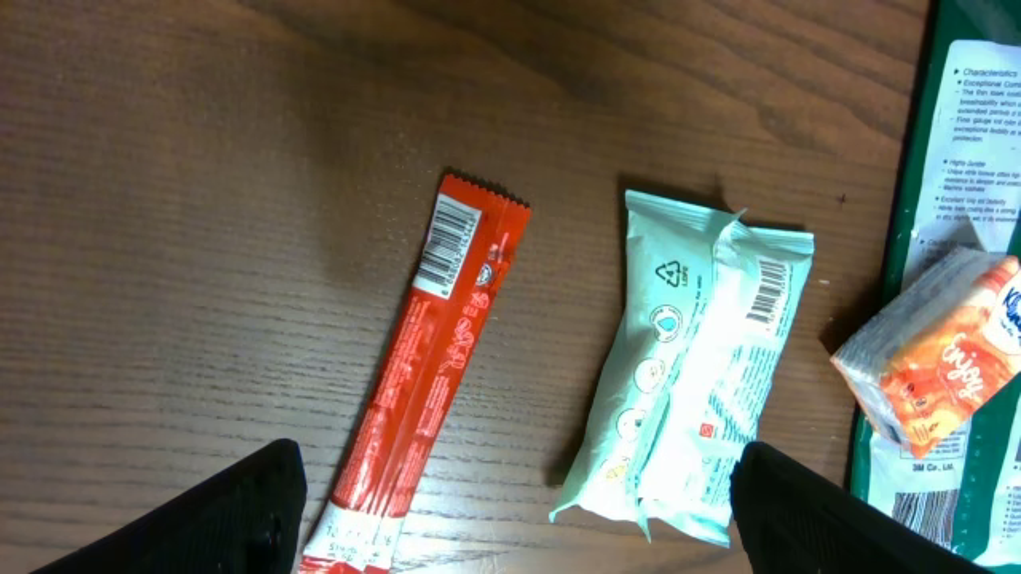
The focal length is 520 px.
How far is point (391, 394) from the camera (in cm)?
18.3
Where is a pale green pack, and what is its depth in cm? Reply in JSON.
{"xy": [718, 271], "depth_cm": 18.3}
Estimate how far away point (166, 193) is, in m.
0.16
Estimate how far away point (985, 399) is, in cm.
20.2
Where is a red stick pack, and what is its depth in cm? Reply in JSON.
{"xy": [480, 217], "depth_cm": 18.0}
